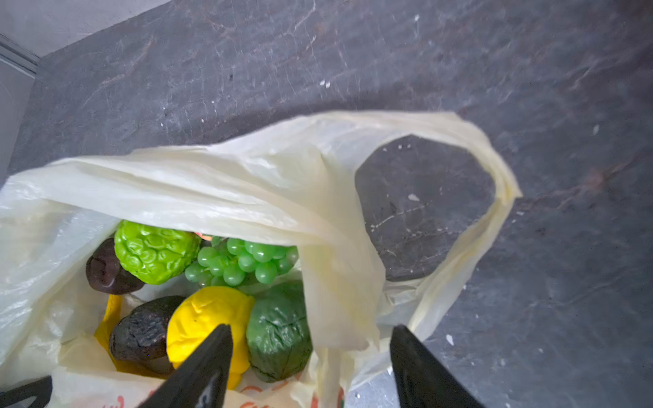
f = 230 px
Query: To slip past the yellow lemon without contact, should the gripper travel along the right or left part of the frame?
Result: Right
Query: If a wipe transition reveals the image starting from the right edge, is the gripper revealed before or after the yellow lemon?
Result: Before
